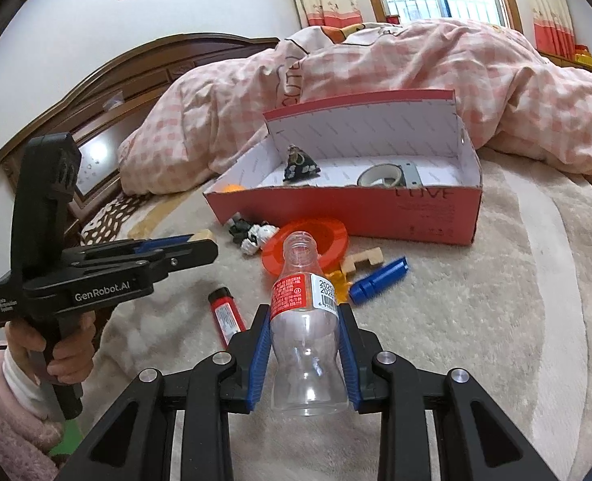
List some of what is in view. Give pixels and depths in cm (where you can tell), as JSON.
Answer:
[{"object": "clear empty plastic bottle", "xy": [303, 336]}, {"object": "red lighter", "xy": [225, 314], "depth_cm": 17.6}, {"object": "wooden block", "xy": [362, 259], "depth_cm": 17.6}]

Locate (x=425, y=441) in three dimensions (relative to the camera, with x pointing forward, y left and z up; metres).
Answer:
(0.038, -0.030, -0.047)

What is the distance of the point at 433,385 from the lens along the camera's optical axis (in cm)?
6.1

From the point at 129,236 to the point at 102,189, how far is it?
0.521m

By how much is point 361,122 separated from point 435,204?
0.189 metres

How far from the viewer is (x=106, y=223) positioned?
58.1 cm

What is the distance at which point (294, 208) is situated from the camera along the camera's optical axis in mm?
220

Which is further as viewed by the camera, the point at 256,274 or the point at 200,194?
the point at 200,194

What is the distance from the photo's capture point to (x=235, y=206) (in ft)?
0.850

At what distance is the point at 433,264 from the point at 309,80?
1.020ft

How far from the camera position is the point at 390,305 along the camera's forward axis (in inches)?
6.03

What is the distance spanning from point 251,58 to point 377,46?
0.247 m

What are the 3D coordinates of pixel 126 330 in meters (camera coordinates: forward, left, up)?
(0.205, 0.181, -0.093)

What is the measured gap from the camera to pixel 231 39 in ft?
4.019

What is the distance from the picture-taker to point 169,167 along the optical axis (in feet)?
1.464

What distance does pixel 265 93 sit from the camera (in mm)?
365

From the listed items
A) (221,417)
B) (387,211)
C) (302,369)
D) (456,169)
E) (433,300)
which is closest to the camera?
(221,417)

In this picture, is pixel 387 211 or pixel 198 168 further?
pixel 198 168
